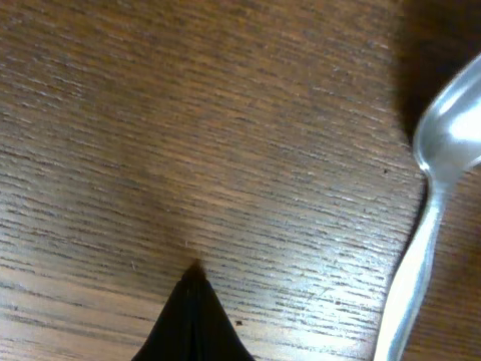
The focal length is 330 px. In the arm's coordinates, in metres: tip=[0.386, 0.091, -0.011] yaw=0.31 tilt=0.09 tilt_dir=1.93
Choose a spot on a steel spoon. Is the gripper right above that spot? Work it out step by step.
Steel spoon: pixel (471, 120)
Spot straight below the gripper: (193, 293)
Error right in the image ≈ 0.063 m
Error up in the image ≈ 0.052 m
Image right, in the arm's axes = (cos(yaw), sin(yaw)) = (cos(0.31), sin(0.31)) = (0.952, 0.305)
Image up, in the arm's axes = (-sin(yaw), cos(yaw)) = (-0.305, 0.952)
Move = error right · image right + error up · image up = 0.063 · (0.952, 0.305) + 0.052 · (-0.305, 0.952) = (0.044, 0.069) m
New position = tip + move = (0.386, 0.091) + (0.044, 0.069) = (0.430, 0.160) m
Distance to move = √(0.044² + 0.069²) = 0.082 m
Lined up (within 0.02 m)? 0.082 ≥ 0.02, so no
